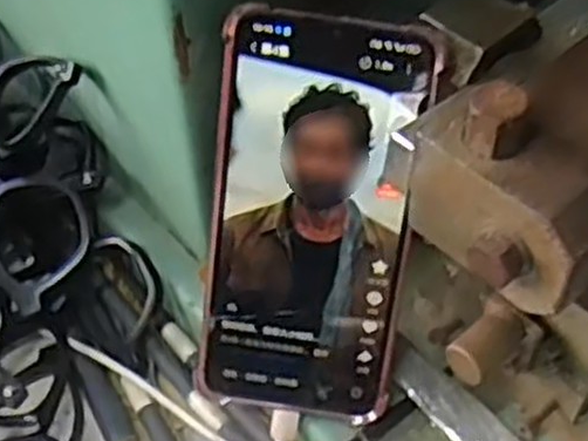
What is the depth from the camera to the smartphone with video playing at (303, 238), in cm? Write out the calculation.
Opposite edges: (343, 16), (287, 410)
Actual size across the view ≈ 15.3 cm
Size in pixels = sqrt((343 - 287)^2 + (410 - 16)^2) = 398 px
Focal length ≈ 920 px
Distance = focal length * actual size / size in pixels = 920 * 15.3 / 398 = 35.4 cm
